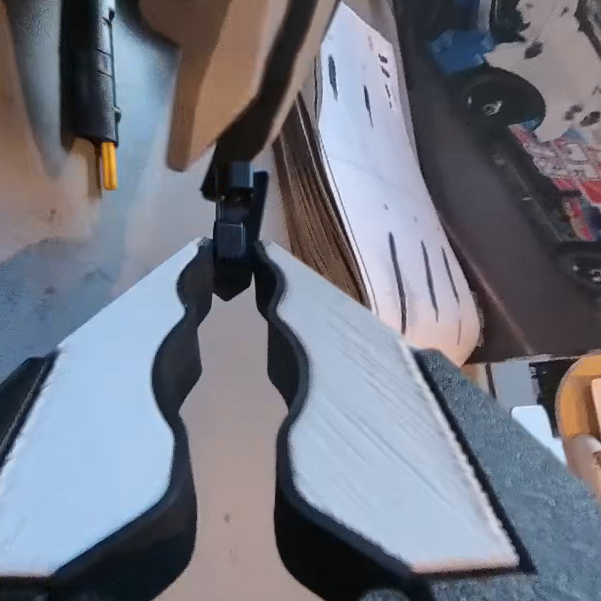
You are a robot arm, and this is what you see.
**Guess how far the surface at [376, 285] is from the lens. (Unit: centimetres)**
Approximately 27.5 centimetres.

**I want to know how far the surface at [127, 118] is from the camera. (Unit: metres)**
Roughly 0.199 metres.

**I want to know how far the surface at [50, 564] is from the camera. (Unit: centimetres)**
Close to 6.1 centimetres.

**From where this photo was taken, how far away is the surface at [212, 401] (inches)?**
Roughly 8.2 inches.

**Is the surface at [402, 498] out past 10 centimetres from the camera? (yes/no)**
no

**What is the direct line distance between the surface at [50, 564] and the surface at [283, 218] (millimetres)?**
About 230 millimetres, straight-line.

